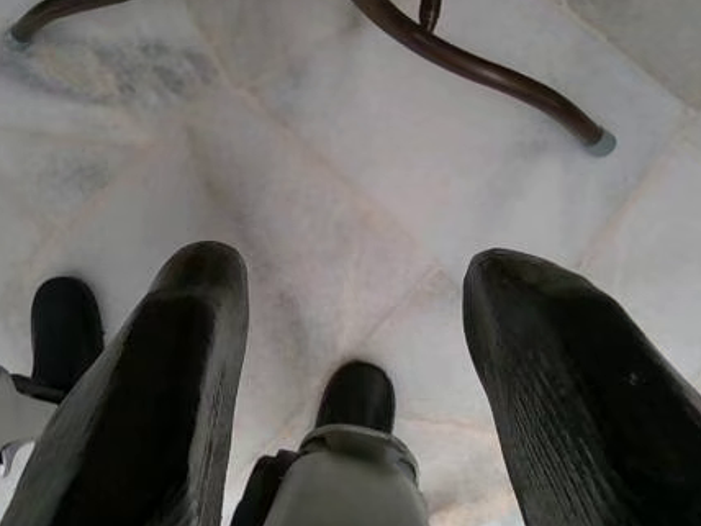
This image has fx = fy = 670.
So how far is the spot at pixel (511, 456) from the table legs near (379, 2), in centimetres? 48.1 cm
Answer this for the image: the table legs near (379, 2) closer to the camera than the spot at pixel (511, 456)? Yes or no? No
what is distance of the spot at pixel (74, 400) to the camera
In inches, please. 2.6 in
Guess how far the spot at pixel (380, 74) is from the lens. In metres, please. 0.696 m
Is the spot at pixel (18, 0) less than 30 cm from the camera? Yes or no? No
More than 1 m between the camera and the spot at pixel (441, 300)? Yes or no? No
